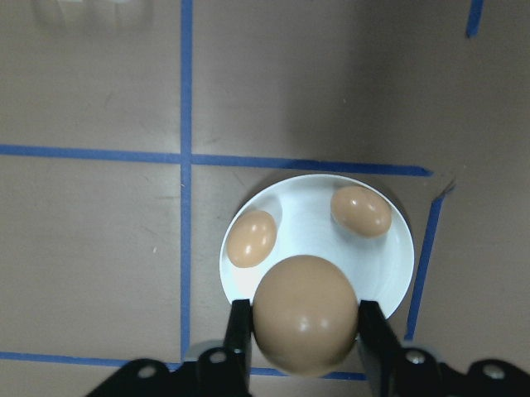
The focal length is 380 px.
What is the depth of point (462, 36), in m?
0.299
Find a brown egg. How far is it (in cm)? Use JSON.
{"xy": [304, 315], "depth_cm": 13.7}
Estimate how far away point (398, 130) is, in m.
0.320
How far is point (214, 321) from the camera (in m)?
0.376
